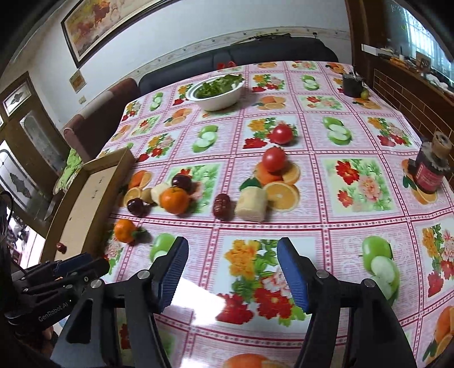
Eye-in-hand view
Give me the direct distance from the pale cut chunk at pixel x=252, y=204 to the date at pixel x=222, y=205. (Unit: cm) Somewhere around 3.6 cm.
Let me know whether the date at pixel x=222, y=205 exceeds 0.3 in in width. Yes.
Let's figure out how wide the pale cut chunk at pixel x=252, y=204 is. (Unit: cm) I'd put it at 3.2 cm.
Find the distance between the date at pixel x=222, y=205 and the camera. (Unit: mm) Roughly 196 mm from the viewpoint.
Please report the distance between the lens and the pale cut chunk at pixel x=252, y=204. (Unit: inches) 7.0 in.
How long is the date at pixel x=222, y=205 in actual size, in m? Estimated 0.031 m.
